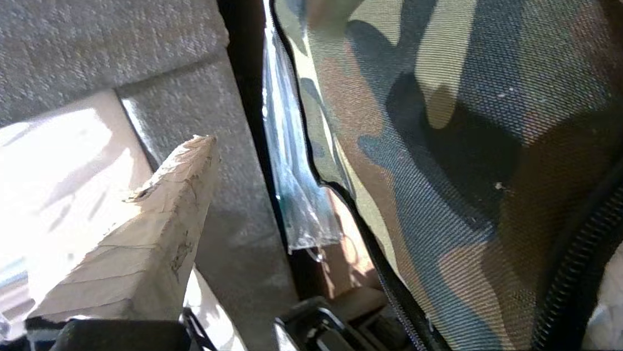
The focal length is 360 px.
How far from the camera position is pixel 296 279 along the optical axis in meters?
1.057

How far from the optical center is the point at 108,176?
681 mm

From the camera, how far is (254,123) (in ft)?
2.663

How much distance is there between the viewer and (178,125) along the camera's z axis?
71.4 centimetres

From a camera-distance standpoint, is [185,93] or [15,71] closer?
[15,71]

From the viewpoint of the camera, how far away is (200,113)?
730 mm

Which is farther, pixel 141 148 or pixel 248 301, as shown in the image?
pixel 248 301

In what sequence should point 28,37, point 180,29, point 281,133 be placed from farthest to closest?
point 281,133
point 180,29
point 28,37

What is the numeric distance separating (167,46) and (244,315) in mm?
682

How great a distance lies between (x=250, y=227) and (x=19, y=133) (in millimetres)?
475

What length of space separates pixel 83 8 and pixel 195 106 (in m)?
0.236

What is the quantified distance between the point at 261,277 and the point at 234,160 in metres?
0.337

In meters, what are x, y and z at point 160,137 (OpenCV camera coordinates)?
(-0.294, -0.073, 0.703)

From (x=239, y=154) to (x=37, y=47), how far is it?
38.8cm

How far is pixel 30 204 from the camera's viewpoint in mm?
631

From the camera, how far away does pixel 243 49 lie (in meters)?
0.746

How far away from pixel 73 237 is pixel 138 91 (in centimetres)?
29.8

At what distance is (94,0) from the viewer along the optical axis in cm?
56.0

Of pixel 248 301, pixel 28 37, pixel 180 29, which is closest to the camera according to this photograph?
pixel 28 37

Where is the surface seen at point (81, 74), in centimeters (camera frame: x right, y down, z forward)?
(-36.8, -16.2, 57.9)

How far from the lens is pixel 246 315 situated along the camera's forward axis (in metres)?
0.957

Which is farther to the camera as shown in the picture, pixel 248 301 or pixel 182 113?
pixel 248 301

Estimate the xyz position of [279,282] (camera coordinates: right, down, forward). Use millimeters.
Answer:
(-89, 293, 991)
